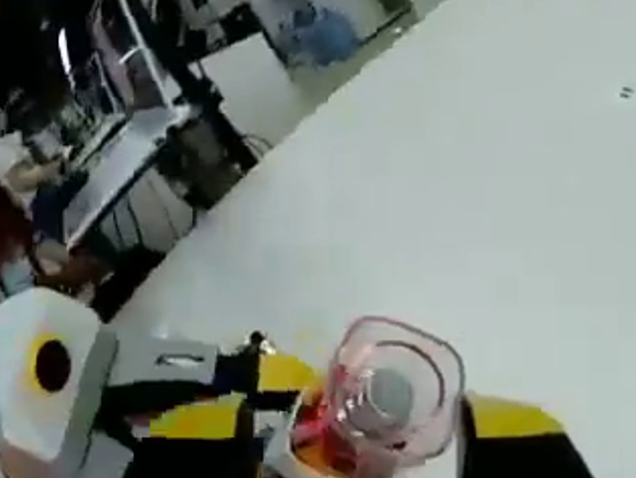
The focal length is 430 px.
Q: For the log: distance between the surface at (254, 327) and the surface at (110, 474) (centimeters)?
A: 21.6 cm
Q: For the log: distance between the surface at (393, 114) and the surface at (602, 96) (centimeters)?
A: 25.8 cm
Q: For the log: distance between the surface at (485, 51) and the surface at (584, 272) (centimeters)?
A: 39.0 cm
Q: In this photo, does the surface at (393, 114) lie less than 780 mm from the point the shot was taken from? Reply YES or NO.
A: YES
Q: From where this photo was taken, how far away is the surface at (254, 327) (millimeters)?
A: 372 mm
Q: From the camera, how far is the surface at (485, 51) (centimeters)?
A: 49.3 cm
